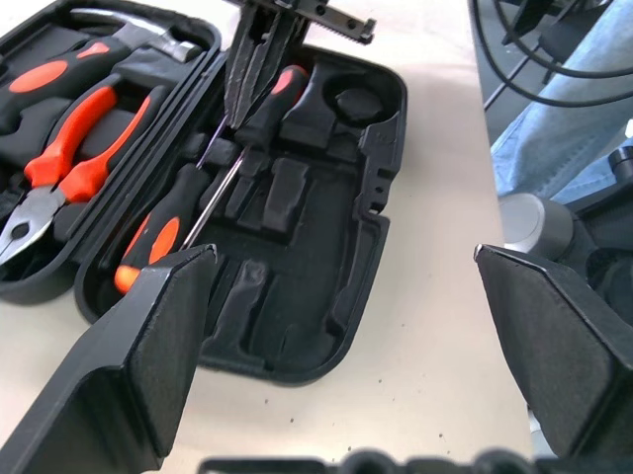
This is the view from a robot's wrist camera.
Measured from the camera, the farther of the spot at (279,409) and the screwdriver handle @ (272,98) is the screwdriver handle @ (272,98).
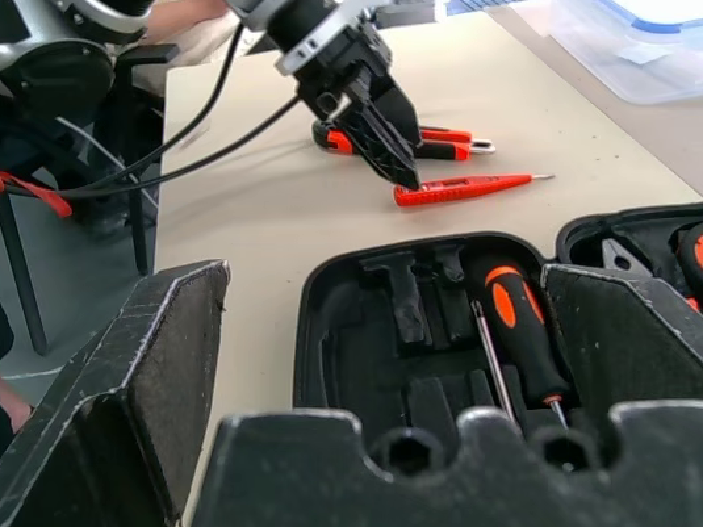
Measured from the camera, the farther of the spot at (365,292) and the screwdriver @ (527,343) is the spot at (365,292).
